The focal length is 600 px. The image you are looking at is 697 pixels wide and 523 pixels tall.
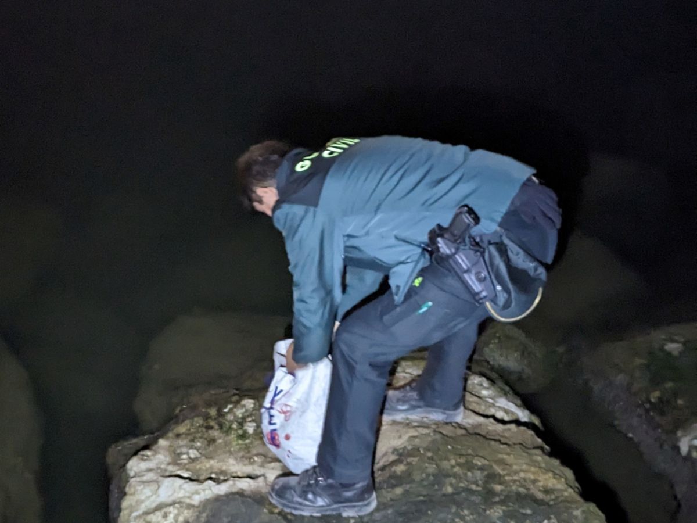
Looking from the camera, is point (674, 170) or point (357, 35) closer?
point (674, 170)

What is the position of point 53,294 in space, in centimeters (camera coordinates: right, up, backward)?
(-208, -23, -421)

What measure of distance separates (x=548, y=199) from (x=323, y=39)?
298 inches

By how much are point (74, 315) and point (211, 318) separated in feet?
3.19

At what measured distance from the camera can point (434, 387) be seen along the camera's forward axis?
2.36 meters

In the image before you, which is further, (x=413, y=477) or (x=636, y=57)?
(x=636, y=57)

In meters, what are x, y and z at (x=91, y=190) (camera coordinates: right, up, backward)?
(-2.50, 0.69, -5.82)

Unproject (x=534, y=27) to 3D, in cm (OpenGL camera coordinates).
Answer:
(274, 346, -880)

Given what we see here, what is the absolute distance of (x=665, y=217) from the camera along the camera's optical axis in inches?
217

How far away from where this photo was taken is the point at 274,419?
7.12 feet

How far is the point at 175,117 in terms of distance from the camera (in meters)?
7.53

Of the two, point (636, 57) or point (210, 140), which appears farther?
point (636, 57)

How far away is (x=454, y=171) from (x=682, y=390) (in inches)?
84.9

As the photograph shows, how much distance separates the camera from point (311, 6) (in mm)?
8828

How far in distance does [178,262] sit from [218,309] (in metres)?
0.84

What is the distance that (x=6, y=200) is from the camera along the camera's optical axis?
5629 mm

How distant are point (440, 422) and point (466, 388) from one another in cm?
36

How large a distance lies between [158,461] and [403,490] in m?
0.97

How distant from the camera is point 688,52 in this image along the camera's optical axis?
8.34 m

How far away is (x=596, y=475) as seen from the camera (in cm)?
290

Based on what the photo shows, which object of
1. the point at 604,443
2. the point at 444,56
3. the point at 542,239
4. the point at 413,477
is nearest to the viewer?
the point at 542,239

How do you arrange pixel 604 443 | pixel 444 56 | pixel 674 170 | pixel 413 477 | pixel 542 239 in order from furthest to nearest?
pixel 444 56, pixel 674 170, pixel 604 443, pixel 413 477, pixel 542 239

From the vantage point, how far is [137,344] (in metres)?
3.71
